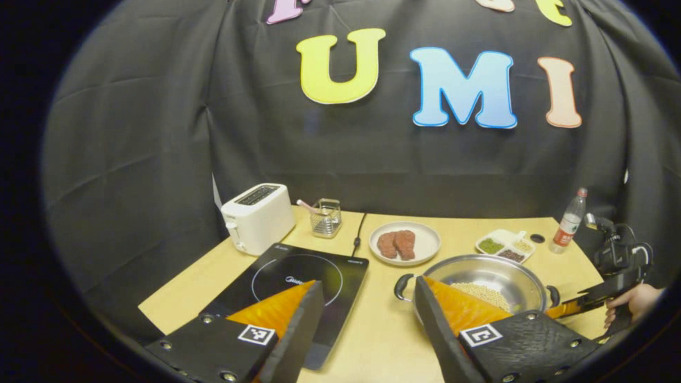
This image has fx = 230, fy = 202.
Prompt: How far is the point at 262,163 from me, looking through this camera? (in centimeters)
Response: 98.4 cm.

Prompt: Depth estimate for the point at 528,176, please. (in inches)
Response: The depth is 25.8 in.

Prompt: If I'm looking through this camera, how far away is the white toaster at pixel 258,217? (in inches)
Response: Around 24.7 in.

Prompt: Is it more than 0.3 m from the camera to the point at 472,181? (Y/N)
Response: Y

